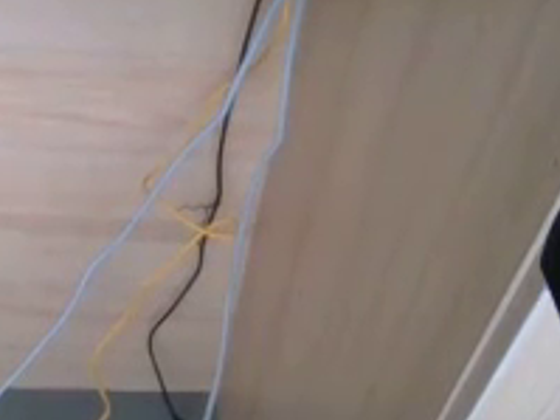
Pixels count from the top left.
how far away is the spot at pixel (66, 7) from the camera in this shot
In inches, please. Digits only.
33.2
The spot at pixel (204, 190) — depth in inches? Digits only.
39.4
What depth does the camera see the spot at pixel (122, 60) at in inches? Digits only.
35.1
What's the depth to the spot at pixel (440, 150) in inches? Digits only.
22.4
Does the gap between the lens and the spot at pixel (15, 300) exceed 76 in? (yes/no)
No.
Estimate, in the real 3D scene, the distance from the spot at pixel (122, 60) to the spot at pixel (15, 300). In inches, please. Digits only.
13.9
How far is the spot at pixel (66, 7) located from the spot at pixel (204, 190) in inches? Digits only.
9.9
